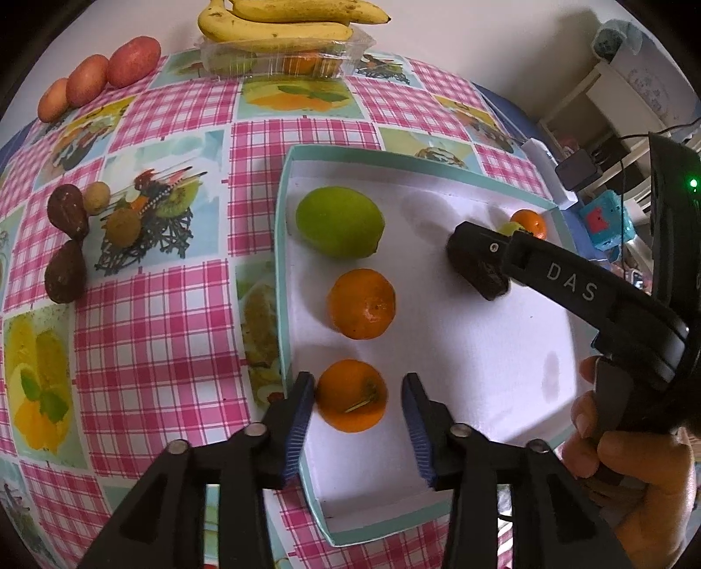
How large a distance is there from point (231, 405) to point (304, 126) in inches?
8.32

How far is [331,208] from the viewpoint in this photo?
13.3 centimetres

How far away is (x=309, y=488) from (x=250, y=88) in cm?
32.5

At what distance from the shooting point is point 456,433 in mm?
73

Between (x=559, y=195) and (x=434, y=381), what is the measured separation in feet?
1.107

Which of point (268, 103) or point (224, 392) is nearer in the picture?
point (224, 392)

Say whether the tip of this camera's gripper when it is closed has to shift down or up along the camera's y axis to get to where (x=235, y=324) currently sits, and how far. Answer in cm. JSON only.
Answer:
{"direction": "up", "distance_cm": 2.5}

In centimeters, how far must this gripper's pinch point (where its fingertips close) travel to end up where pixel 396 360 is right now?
3.7

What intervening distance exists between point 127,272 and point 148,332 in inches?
1.76

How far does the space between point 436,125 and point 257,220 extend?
8.53 inches

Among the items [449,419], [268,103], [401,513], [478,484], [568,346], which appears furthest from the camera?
[568,346]

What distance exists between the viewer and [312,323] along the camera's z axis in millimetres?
149

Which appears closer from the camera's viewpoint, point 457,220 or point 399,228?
point 399,228

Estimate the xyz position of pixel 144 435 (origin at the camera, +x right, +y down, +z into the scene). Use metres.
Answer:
(-0.120, 0.073, 0.106)

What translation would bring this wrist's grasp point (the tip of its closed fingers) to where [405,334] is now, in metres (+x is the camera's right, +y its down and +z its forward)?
(0.031, -0.018, 0.033)

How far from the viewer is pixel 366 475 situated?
0.134 meters

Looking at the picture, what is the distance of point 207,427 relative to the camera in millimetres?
120

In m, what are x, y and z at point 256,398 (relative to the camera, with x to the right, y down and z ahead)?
(-0.053, 0.049, 0.133)

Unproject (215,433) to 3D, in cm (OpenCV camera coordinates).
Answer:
(-7.5, 6.8, 12.0)

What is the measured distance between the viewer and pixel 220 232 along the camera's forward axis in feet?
0.490

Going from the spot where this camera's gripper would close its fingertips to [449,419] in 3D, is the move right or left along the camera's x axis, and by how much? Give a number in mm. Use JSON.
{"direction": "right", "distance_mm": 33}

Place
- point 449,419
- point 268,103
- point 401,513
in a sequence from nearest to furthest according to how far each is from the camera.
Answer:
1. point 449,419
2. point 401,513
3. point 268,103

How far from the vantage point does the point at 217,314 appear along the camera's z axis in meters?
0.138

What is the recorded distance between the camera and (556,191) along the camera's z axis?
278mm

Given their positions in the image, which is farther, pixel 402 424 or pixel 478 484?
pixel 402 424

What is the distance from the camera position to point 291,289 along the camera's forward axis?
0.493 feet

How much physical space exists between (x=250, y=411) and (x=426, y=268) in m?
0.144
